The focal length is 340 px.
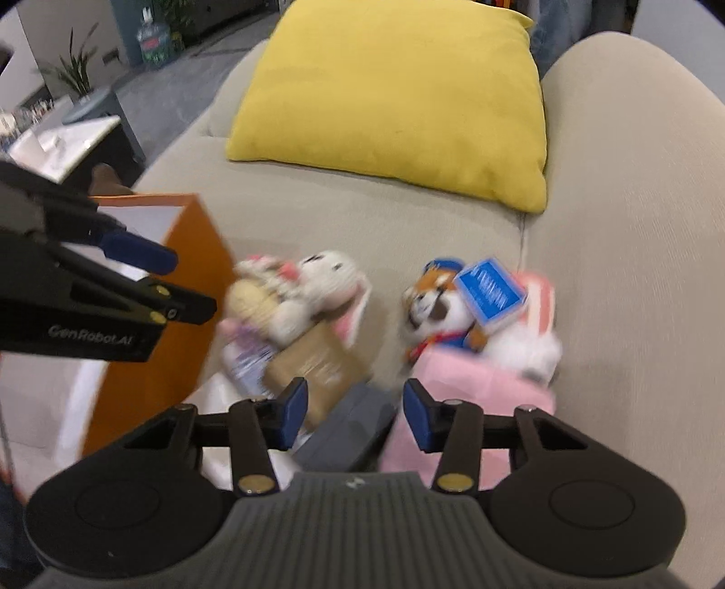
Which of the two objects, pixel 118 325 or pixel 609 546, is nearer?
pixel 609 546

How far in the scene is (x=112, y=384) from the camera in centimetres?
17.0

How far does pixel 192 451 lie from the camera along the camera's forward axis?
0.069m

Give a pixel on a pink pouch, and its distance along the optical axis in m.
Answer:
(480, 385), 0.175 m

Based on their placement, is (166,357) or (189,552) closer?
(189,552)

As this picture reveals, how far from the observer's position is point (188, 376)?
26.0 cm

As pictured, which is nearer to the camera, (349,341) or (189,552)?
(189,552)

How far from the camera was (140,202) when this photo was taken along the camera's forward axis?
0.226 metres

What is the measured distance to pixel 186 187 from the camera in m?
0.412

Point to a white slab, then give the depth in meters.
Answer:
(218, 399), 0.242 meters

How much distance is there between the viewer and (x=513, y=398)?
170 mm

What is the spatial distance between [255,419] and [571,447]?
85 millimetres

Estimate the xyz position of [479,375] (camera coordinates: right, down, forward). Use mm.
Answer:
(62, 35, 178)

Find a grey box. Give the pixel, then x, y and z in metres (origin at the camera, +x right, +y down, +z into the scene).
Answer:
(349,435), at (-0.011, 0.074, 0.193)

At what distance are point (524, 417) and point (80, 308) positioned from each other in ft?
0.489

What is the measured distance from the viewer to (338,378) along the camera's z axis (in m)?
0.228

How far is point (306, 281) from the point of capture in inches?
10.26

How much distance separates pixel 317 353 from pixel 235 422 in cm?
15.0

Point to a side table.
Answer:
(68, 145)

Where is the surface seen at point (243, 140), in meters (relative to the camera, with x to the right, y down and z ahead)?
(-0.159, -0.219, 0.372)

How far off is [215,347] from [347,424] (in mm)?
164

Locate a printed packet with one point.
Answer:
(247,358)
